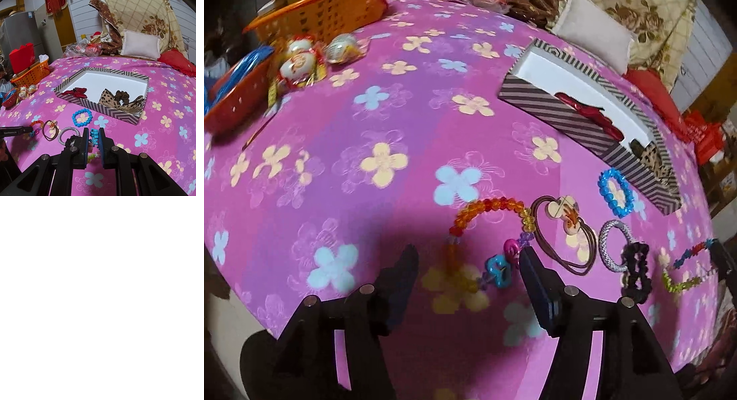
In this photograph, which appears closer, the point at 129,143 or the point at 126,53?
the point at 129,143

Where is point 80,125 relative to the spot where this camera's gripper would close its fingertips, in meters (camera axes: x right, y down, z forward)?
(-0.039, 0.025, 0.117)

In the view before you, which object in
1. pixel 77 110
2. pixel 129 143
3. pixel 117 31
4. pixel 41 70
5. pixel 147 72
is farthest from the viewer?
pixel 117 31

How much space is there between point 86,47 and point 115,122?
0.965m

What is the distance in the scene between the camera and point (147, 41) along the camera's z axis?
740 mm

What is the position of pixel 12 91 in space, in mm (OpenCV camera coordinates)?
(-477, -52, 359)

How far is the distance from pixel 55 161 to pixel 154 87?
0.404 meters

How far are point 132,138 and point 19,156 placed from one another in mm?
338

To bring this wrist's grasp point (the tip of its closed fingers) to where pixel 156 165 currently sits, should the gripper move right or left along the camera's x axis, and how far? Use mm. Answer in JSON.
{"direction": "right", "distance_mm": 52}

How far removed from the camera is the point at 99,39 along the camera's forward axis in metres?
0.951

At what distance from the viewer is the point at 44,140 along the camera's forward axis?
21.3 centimetres

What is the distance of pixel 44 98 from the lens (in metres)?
0.379

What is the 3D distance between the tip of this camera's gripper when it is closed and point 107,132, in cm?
10.6

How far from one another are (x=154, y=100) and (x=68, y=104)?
0.998ft

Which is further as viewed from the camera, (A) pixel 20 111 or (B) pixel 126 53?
(B) pixel 126 53

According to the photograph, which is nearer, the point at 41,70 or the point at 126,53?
the point at 41,70

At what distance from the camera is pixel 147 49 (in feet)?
2.389

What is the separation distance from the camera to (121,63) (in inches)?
22.40

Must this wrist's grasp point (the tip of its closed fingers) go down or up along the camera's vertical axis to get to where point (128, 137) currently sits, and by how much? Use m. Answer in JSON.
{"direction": "down", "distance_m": 0.043}

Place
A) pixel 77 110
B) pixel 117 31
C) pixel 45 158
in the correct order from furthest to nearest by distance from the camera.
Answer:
pixel 117 31, pixel 77 110, pixel 45 158

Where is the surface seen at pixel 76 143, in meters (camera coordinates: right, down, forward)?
(-0.020, 0.044, 0.081)

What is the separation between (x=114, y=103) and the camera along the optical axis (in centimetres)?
25.1

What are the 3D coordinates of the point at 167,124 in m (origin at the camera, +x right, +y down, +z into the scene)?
(0.202, 0.069, 0.203)

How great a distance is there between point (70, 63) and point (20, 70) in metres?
0.425

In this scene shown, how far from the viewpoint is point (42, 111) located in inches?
12.25

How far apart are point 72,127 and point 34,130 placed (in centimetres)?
14.9

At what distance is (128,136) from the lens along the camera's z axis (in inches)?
7.98
